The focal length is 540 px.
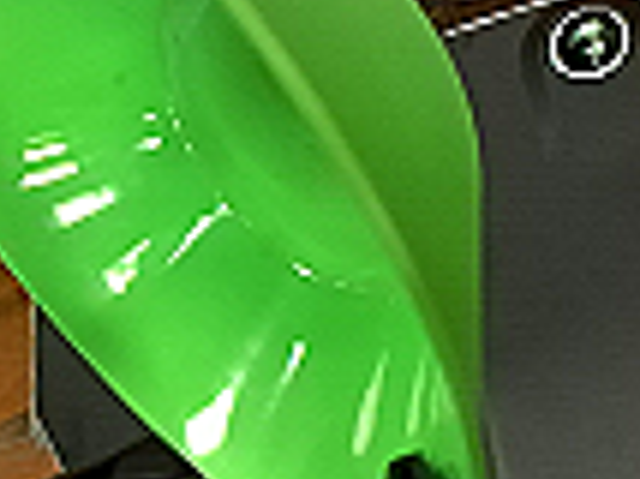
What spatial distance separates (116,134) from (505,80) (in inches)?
12.96

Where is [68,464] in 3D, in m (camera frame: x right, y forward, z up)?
(-0.253, 0.555, -0.227)

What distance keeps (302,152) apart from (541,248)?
27.5cm

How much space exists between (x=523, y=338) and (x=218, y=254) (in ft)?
0.897

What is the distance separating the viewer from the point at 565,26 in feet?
1.305

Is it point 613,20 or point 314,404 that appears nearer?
point 314,404

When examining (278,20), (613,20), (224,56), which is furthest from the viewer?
(613,20)

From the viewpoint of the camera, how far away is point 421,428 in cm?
13.9

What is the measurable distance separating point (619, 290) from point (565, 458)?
0.401 feet

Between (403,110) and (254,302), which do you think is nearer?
(403,110)

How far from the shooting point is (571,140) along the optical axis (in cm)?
39.5

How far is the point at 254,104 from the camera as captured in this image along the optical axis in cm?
18.0

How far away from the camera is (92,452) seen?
1.780ft

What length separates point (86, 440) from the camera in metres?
0.549

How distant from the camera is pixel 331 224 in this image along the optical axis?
0.180m

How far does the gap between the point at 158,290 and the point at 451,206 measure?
128 millimetres

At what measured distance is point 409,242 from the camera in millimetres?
84

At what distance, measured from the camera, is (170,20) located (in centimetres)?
17.5

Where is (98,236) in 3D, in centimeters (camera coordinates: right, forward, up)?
(-7.8, 19.5, 0.1)

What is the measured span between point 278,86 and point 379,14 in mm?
73

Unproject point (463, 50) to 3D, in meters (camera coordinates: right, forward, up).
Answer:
(0.119, 0.443, 0.156)

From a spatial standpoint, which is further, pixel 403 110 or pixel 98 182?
pixel 98 182

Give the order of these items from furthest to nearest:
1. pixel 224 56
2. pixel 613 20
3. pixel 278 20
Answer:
pixel 613 20
pixel 224 56
pixel 278 20
